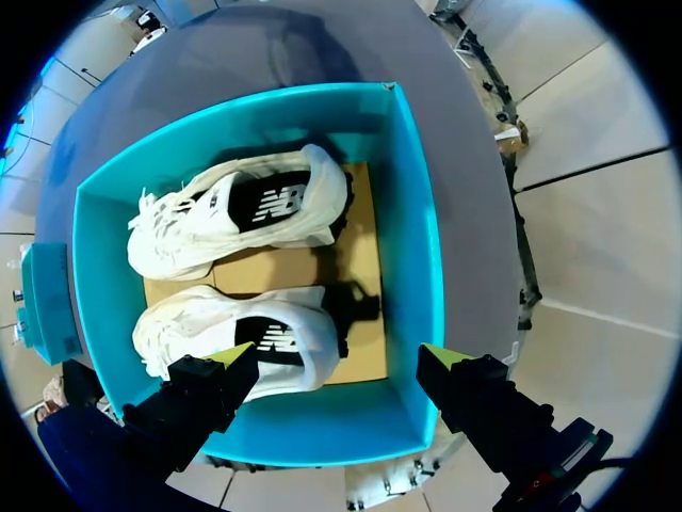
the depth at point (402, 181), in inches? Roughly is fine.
6
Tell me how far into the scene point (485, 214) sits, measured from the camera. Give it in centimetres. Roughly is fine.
28
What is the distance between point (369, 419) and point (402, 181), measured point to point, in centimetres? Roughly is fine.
22
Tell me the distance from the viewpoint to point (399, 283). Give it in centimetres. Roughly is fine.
20
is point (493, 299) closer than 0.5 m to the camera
yes
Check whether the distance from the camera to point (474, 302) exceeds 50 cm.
no
